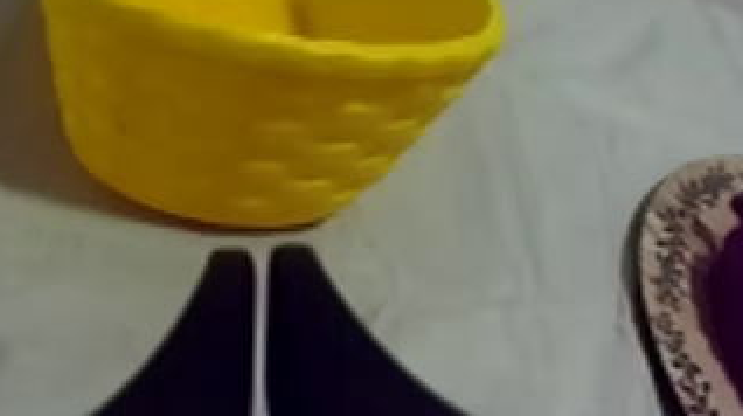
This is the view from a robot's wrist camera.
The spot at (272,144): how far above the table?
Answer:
Approx. 2.5 inches.
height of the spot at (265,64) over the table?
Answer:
Approx. 4.1 inches.
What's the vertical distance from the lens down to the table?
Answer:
Approx. 11.1 inches.
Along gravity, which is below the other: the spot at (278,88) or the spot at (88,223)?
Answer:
The spot at (88,223).
